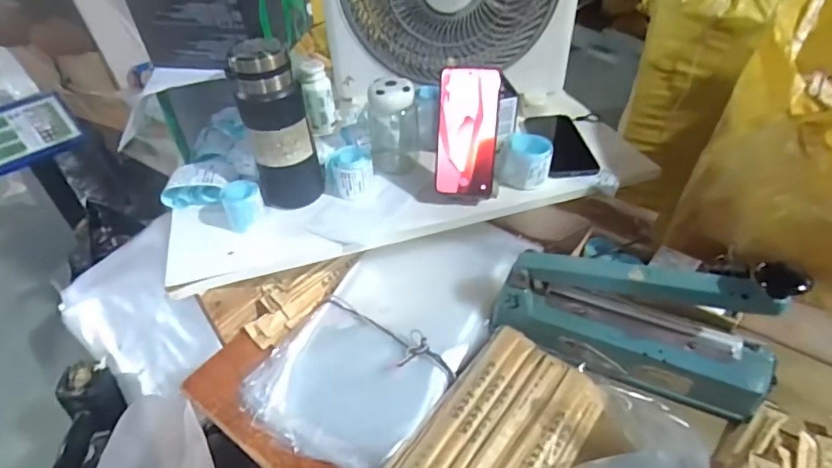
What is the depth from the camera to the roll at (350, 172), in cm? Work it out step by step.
Edge pixels: (350, 145), (350, 199)
Actual span parallel to the image plane ≈ 7.7 cm
Span in pixels = 199 − 145 = 54 px
Focal length ≈ 480 px
Depth = focal length × actual span / span in pixels = 480 × 7.7 / 54 = 68.4 cm
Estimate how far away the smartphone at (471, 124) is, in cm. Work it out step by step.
Edge pixels: (471, 67), (463, 195)
Actual span parallel to the image plane ≈ 16.7 cm
Span in pixels = √((471 − 463)² + (195 − 67)²) = 128 px
Depth = focal length × actual span / span in pixels = 480 × 16.7 / 128 = 62.6 cm
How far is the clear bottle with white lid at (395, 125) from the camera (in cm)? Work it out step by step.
Edge pixels: (390, 77), (395, 174)
Actual span parallel to the image plane ≈ 14.5 cm
Span in pixels = √((395 − 390)² + (174 − 77)²) = 97 px
Depth = focal length × actual span / span in pixels = 480 × 14.5 / 97 = 71.8 cm
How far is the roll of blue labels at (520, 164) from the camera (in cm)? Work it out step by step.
Edge pixels: (495, 160), (551, 160)
Actual span parallel to the image plane ≈ 8.0 cm
Span in pixels = 551 − 495 = 56 px
Depth = focal length × actual span / span in pixels = 480 × 8.0 / 56 = 68.6 cm
